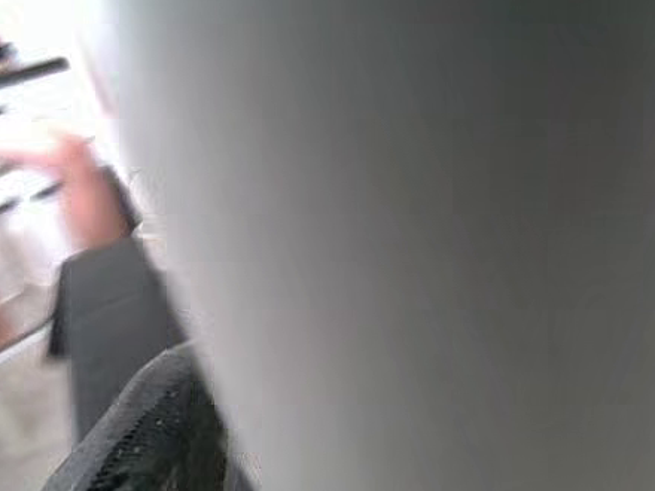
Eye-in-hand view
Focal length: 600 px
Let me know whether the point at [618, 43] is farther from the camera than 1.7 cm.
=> Yes
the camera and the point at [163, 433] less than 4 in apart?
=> Yes
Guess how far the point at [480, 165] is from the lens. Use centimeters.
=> It's roughly 4.4 cm from the lens.
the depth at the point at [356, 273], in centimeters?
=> About 4.8 cm from the camera.
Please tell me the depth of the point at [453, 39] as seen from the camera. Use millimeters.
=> Around 41 mm.
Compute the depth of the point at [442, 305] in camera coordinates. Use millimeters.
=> It's about 48 mm away.
